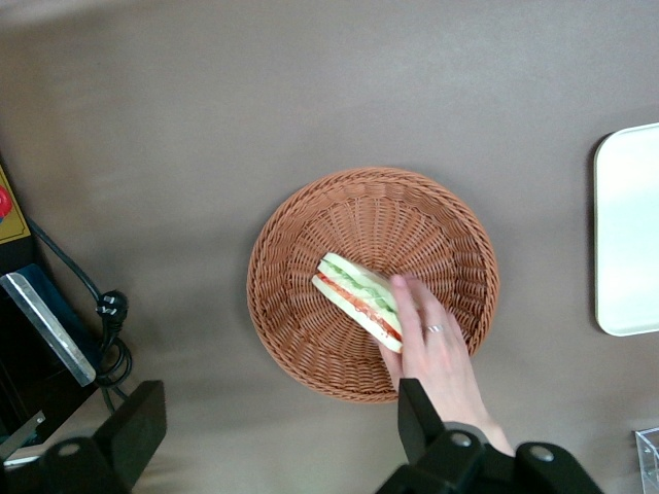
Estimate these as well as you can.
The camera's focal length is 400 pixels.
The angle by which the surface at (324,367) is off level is 59 degrees.
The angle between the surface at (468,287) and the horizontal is 60 degrees.
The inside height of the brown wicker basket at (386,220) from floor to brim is 43 mm.
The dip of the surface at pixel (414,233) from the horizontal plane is 5 degrees.
